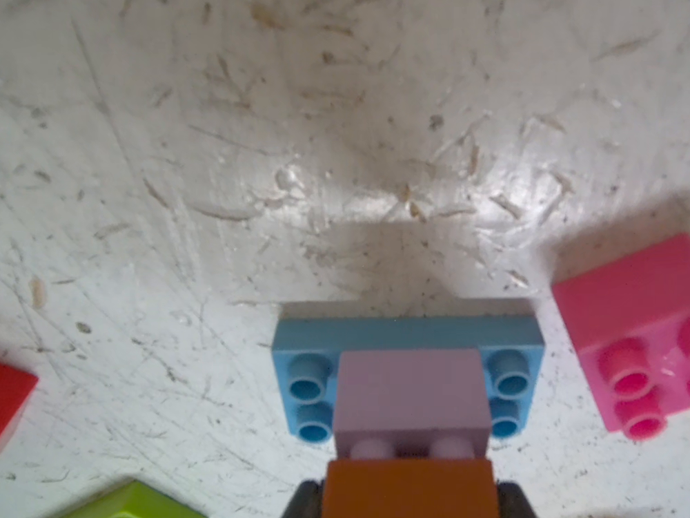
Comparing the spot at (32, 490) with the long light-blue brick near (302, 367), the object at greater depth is the spot at (32, 490).
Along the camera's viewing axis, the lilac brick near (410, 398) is 3.6 inches out.
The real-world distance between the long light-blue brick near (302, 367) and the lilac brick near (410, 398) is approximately 1.1 inches.
